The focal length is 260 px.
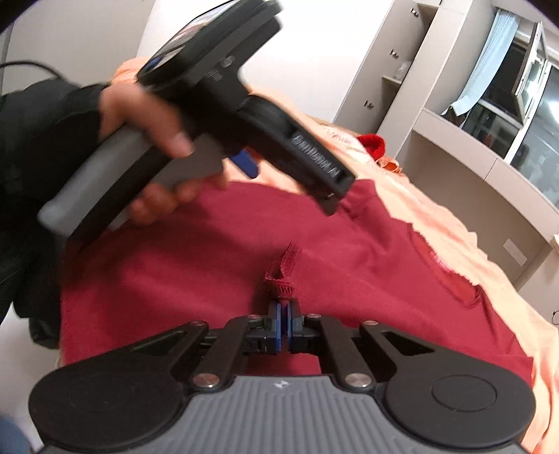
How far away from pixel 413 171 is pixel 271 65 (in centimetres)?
159.2

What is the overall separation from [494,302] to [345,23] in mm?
2038

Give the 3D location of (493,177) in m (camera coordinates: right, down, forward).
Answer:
(1.389, -0.418, 1.234)

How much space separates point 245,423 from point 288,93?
2.014m

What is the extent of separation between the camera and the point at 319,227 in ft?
1.045

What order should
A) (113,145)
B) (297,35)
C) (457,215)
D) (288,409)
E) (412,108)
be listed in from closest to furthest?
(288,409) < (113,145) < (297,35) < (412,108) < (457,215)

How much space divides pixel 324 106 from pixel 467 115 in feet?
4.719

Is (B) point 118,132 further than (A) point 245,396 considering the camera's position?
Yes

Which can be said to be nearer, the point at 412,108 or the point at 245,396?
the point at 245,396

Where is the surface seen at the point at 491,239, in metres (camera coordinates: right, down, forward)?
(1.780, -0.017, 1.673)

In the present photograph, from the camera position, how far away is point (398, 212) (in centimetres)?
51.3

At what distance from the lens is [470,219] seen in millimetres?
1827

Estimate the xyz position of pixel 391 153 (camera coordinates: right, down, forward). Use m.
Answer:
(0.866, -0.698, 1.842)

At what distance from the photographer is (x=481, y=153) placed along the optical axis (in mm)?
1279

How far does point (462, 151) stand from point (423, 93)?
55.2cm

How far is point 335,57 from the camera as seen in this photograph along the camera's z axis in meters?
1.596

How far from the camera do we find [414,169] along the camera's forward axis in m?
2.156

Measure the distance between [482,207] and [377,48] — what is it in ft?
5.369

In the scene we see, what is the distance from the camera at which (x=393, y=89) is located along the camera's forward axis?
6.531 feet

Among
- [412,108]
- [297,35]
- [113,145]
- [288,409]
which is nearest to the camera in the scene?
[288,409]

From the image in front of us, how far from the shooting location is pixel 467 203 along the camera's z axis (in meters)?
1.832

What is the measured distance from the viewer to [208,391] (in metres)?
0.054

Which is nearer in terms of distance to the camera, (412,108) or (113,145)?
(113,145)
